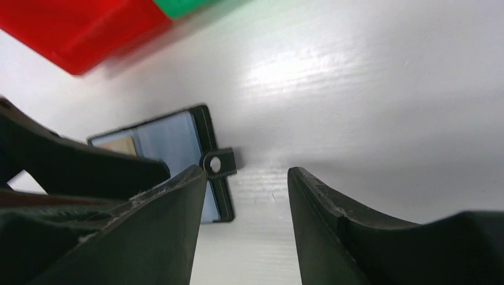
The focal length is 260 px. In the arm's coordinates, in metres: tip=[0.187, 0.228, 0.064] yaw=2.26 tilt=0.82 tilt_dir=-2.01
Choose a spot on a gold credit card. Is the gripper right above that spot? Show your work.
Gold credit card: at (121, 145)
Spot straight below the gripper: (276, 155)
Error right in the image ≈ -0.158 m
Error up in the image ≈ -0.003 m
Image right, in the arm's axes = (cos(yaw), sin(yaw)) = (cos(2.26), sin(2.26)) = (-0.636, 0.772)
Image up, in the arm's axes = (-sin(yaw), cos(yaw)) = (-0.772, -0.636)
Move = error right * image right + error up * image up = -0.158 * (-0.636, 0.772) + (-0.003) * (-0.772, -0.636) = (0.103, -0.120) m
New position = tip + move = (0.187, 0.228) + (0.103, -0.120) = (0.290, 0.108) m
Distance to move = sqrt(0.103^2 + (-0.120)^2) = 0.158 m
Lined up (within 0.02 m)? 0.158 >= 0.02, so no
